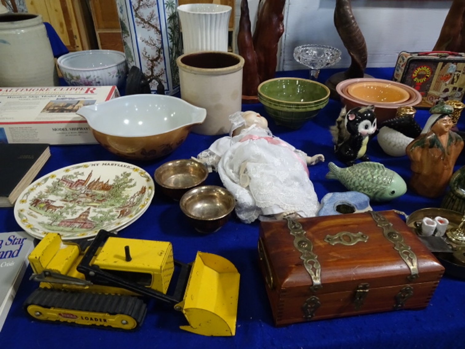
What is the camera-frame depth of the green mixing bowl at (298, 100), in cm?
98.4
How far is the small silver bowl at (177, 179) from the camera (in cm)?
69.6
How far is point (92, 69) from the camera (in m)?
1.118
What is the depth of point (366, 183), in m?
0.660
